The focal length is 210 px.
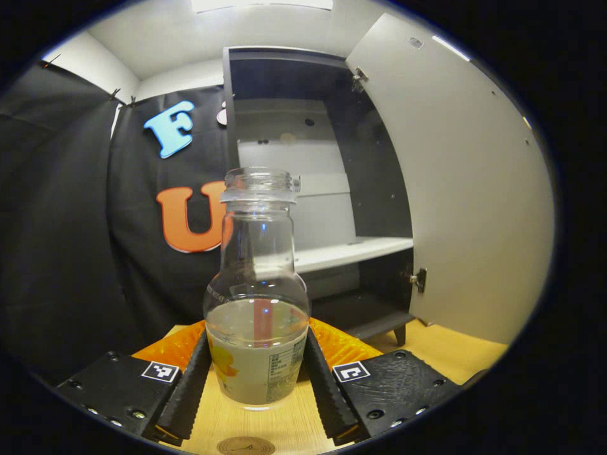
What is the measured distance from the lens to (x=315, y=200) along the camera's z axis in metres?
0.582

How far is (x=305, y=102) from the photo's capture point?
1.988ft

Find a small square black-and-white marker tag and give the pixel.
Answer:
[160,371]

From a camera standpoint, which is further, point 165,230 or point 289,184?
point 165,230

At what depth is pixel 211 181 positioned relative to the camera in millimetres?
671

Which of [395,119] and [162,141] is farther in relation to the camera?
[162,141]

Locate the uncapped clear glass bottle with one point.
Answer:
(257, 303)

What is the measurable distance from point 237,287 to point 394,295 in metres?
0.473

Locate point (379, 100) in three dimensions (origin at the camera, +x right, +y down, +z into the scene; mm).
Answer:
(199, -330, 362)

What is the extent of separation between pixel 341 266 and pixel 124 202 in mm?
837

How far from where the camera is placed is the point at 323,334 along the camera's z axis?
0.380 ft

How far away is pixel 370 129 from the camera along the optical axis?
1.444 feet

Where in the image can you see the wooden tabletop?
(454, 351)

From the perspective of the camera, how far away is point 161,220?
23.98 inches

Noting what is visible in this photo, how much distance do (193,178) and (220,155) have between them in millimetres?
147

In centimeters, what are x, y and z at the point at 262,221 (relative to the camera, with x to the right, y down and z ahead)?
(-2.0, -0.3, 9.9)

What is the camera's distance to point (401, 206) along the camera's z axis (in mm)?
409

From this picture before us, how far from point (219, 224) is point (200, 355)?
63.3 centimetres

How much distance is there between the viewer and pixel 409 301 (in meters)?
0.393

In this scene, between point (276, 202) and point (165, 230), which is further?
point (165, 230)
